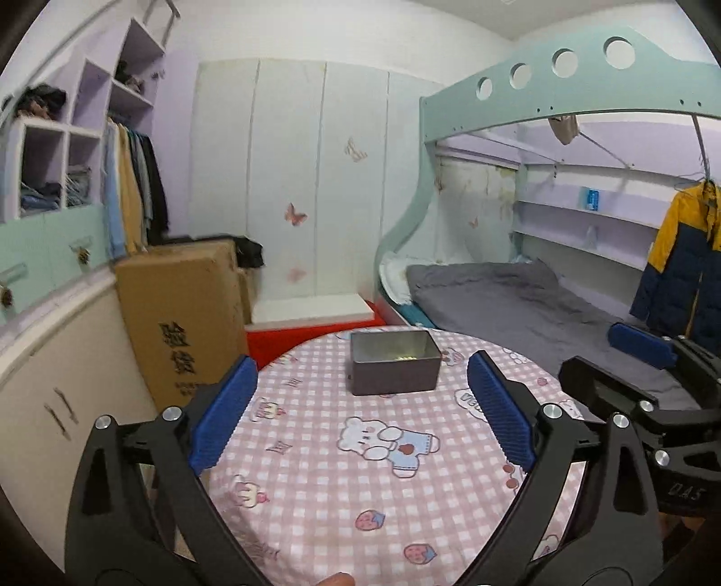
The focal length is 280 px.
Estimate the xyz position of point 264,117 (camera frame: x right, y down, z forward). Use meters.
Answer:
(-0.543, -0.886, 1.294)

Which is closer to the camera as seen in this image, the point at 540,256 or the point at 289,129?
the point at 289,129

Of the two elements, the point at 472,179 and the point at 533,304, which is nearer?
the point at 533,304

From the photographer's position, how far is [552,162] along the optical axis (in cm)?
152.6

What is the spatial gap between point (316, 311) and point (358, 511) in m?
1.269

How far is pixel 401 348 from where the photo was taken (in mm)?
497

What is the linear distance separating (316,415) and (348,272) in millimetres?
1350

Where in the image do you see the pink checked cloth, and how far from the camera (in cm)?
(342, 478), 26.2 cm

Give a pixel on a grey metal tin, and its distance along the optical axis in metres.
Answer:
(395, 367), 0.401 metres

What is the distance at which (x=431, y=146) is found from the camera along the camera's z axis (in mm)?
1564

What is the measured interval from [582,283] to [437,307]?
1090 millimetres

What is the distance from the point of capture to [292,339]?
1.324 meters

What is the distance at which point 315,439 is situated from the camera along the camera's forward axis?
32.0cm

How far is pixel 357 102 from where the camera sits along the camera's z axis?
1405 millimetres

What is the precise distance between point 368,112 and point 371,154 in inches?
10.73

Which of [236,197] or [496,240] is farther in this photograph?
[496,240]

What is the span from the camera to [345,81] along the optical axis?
134.9cm

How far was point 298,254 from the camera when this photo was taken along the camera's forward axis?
5.184 feet

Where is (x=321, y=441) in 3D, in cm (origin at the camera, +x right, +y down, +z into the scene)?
(-5.5, 21.4, 31.9)
